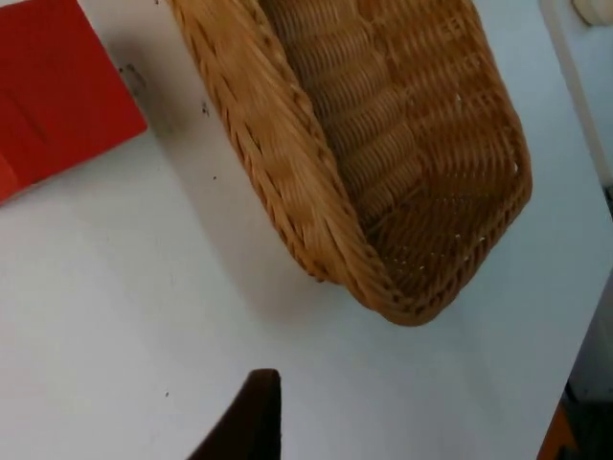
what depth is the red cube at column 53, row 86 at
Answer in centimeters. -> Depth: 18.0 centimeters.
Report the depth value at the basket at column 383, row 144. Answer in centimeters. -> Roughly 37.1 centimeters from the viewpoint.
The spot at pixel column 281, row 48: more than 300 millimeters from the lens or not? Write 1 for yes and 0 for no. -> 0
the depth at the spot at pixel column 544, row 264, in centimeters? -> About 52.8 centimeters.
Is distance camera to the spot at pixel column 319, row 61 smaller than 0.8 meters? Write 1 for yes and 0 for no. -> 1
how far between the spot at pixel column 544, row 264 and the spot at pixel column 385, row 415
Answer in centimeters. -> Just about 26.3 centimeters.
